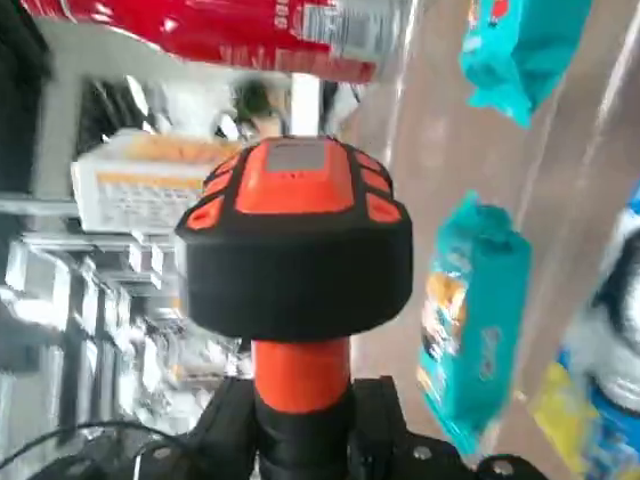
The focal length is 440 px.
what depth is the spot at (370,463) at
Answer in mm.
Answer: Roughly 104 mm
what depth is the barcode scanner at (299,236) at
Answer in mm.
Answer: Roughly 85 mm
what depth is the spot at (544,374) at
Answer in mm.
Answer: Roughly 229 mm
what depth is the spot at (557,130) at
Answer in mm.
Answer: Roughly 324 mm
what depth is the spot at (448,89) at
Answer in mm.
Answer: Roughly 499 mm
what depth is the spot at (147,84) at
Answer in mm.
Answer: Roughly 5434 mm
